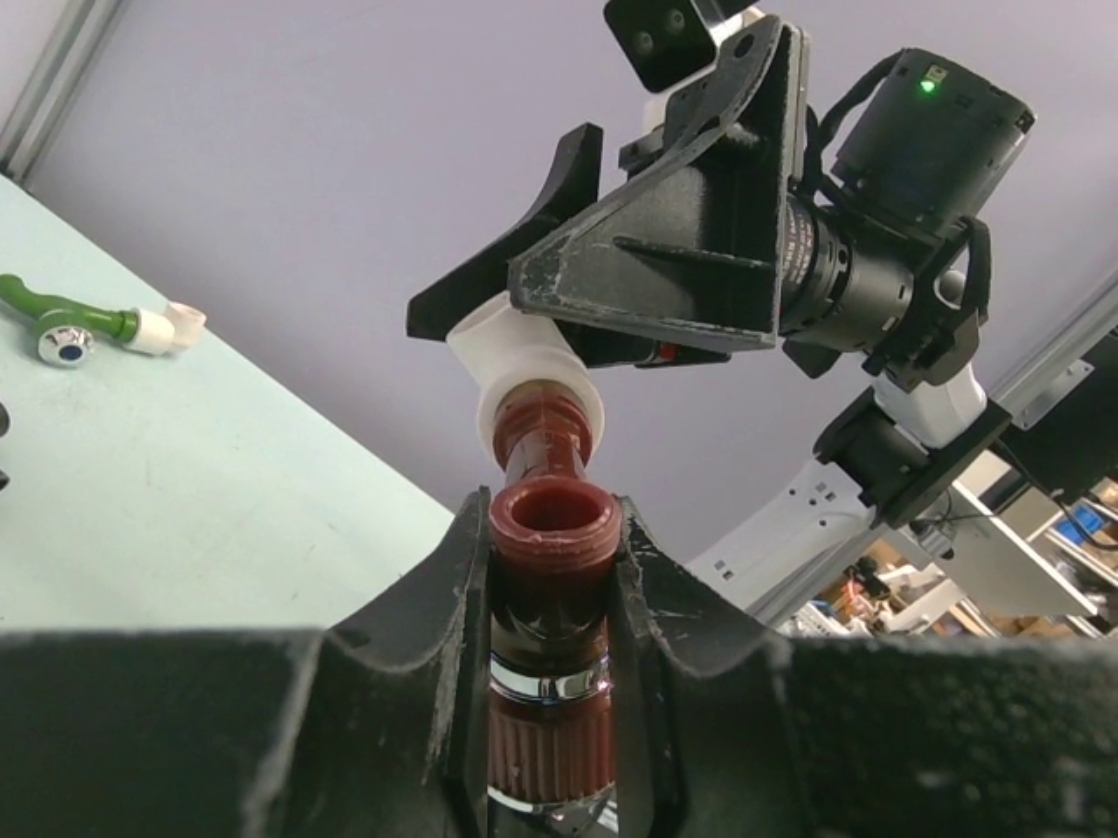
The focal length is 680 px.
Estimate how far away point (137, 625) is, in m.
0.406
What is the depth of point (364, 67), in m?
0.712
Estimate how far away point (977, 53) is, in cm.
68.2
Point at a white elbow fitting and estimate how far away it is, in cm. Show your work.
Position in the image: (165, 332)
Edge pixels: (161, 353), (172, 302)
Span in the image = sqrt((172 - 161)**2 + (353 - 302)**2) = 52 px
Actual span ~ 4.8 cm
Depth = focal length * actual span / span in the image = 680 * 4.8 / 52 = 62.8 cm
